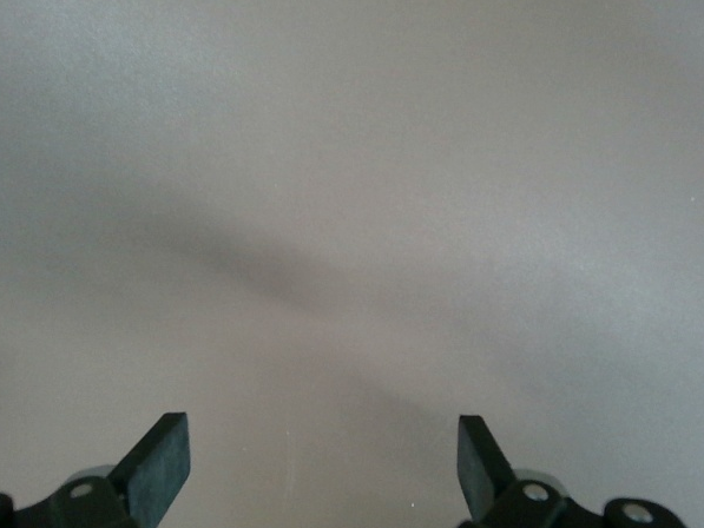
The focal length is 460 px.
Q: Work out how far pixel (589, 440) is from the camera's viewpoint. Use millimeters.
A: 293
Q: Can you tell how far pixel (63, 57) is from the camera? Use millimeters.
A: 247
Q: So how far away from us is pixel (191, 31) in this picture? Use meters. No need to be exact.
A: 0.25
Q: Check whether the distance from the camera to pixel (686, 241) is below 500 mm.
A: Yes
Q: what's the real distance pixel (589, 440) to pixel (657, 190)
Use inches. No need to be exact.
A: 6
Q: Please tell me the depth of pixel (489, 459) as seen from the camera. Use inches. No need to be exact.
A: 5
